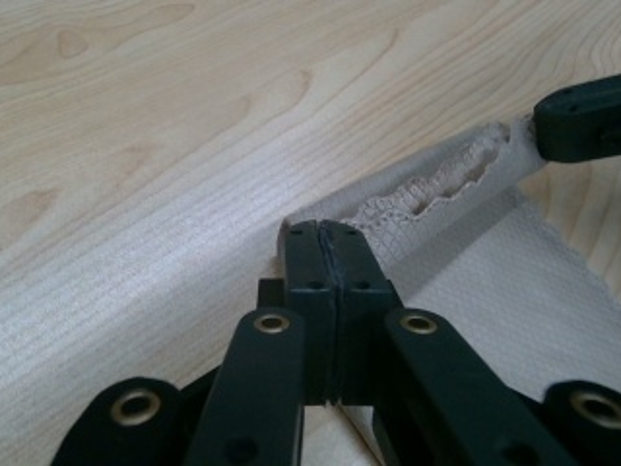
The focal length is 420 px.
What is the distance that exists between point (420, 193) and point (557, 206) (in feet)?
0.355

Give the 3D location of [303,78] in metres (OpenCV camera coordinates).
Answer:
(-0.003, -0.068, 0.185)

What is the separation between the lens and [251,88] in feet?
0.572

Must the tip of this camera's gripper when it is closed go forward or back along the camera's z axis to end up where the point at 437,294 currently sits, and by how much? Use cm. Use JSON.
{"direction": "forward", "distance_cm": 4.0}

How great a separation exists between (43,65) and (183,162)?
6.7 cm

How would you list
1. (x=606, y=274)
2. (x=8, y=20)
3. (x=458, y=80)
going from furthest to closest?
(x=458, y=80) > (x=606, y=274) > (x=8, y=20)

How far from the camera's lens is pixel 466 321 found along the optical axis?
0.491 ft

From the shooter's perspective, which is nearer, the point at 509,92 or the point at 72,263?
the point at 72,263

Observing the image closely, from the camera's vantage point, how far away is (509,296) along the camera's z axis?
163 millimetres

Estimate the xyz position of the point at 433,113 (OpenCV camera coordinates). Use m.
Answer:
(0.056, -0.055, 0.198)

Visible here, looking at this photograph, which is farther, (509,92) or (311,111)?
(509,92)

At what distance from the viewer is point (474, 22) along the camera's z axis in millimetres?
242

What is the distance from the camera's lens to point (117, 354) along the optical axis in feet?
0.381

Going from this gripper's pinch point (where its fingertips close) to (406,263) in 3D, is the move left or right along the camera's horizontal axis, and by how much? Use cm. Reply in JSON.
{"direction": "right", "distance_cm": 3.3}

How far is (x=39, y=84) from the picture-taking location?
146 mm

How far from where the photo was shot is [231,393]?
5.6cm

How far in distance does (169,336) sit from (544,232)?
0.156 m

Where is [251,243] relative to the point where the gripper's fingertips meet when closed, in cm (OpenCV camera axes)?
(-2.2, -0.3, 3.0)

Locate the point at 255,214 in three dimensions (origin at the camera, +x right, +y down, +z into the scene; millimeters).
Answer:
(-20, -7, 149)

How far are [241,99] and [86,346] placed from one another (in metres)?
0.109

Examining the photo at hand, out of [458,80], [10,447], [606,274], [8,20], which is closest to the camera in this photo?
[10,447]

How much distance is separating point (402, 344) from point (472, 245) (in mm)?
119

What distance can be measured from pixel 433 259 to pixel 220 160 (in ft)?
0.288

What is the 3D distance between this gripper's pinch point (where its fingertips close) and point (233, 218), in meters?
0.045

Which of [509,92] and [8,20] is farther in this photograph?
[509,92]

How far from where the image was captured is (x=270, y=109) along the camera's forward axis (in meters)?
0.172

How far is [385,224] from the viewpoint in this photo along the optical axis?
11.0 centimetres
